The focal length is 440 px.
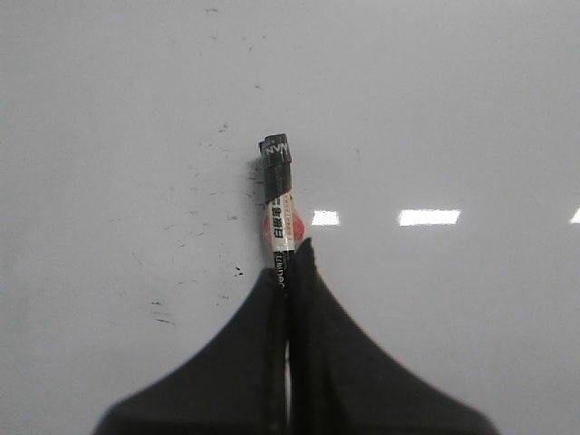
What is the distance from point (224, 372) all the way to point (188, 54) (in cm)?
31.4

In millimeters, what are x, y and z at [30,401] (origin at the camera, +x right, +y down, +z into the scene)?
(-191, 150, 329)

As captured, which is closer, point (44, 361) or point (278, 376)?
point (278, 376)

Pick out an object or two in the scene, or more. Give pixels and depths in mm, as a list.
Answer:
- marker [279,208]: 269 mm
- whiteboard [453,109]: 338 mm

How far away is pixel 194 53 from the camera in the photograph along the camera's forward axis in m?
0.342

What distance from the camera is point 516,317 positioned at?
1.058 ft

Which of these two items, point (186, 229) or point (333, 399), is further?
point (186, 229)

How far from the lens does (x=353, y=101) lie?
340 millimetres

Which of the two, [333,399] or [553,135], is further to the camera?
[553,135]

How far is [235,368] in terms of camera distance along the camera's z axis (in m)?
0.069

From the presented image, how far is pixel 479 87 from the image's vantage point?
13.36 inches

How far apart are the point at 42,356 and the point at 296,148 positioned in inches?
9.59

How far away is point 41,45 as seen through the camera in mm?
342

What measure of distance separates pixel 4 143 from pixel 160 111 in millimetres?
118

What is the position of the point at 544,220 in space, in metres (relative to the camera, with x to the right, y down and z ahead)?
(0.186, 0.017, 0.329)

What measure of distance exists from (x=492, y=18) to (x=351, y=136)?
14.2 centimetres

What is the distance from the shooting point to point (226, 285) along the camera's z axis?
0.328 metres

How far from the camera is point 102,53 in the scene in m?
0.342
